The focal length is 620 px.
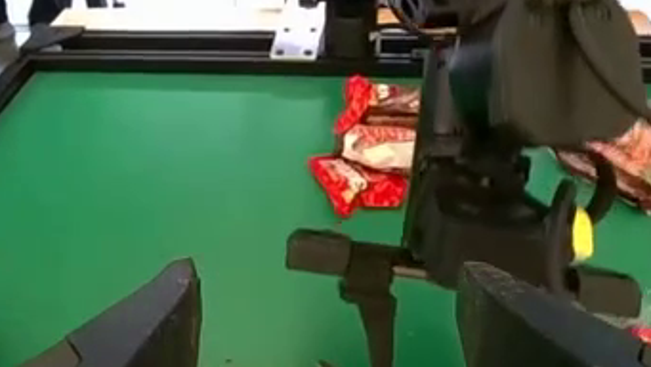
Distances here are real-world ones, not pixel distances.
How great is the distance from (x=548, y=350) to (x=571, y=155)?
1.634 ft

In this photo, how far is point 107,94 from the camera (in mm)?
635

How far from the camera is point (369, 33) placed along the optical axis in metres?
0.65

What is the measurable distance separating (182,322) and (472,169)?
0.773 ft

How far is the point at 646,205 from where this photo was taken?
1.627 feet

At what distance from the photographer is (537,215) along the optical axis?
0.938 ft

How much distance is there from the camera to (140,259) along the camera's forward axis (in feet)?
1.49

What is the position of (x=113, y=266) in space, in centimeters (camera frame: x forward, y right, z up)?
(44.8, -15.9, -6.2)

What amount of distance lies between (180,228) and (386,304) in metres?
0.21

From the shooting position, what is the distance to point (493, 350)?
9.4cm

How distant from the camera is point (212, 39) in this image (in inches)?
27.60

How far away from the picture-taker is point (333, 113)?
60.8cm

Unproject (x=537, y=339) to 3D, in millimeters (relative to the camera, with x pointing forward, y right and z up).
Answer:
(82, 27, -20)

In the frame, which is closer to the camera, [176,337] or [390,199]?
[176,337]

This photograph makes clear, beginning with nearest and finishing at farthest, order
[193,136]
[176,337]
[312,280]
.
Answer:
[176,337] → [312,280] → [193,136]

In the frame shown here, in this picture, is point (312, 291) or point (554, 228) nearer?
point (554, 228)

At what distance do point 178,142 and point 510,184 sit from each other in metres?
0.35

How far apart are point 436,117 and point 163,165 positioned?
0.30 meters

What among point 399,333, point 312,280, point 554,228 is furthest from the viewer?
point 312,280

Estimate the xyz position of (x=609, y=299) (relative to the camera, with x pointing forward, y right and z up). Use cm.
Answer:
(31.8, 13.8, -5.7)

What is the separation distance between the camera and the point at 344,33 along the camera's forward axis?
65.1cm

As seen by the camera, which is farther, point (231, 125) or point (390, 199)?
point (231, 125)

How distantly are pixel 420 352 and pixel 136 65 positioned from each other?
45.2 cm
